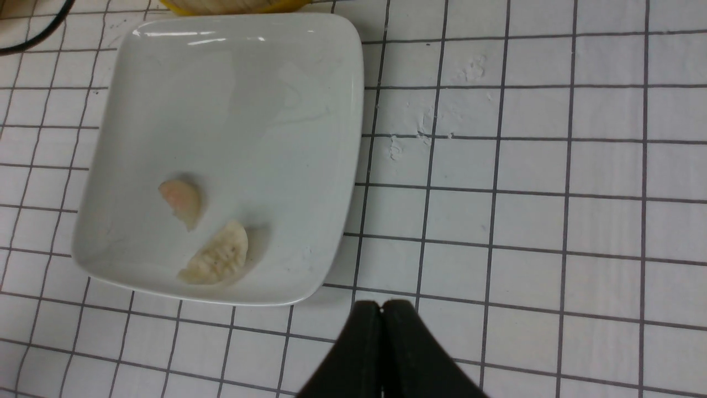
<question>Between pixel (26, 52) and the plate at (231, 99), which is nearer the lens?</question>
<answer>the plate at (231, 99)</answer>
<question>Depth to pixel (150, 51), please. Say it as you would aloud.</question>
<answer>eighteen inches</answer>
<question>Depth ordering question: pixel (565, 46) in front of pixel (203, 197) relative to the camera?</question>
<answer>yes</answer>
<question>what's the real distance the plate at (231, 99) to pixel (26, 52)
Say it as you would aloud.</question>
<answer>ten inches</answer>
<question>What's the distance from my viewpoint to pixel (264, 220)? Say it as you would aloud.</question>
<answer>sixteen inches</answer>
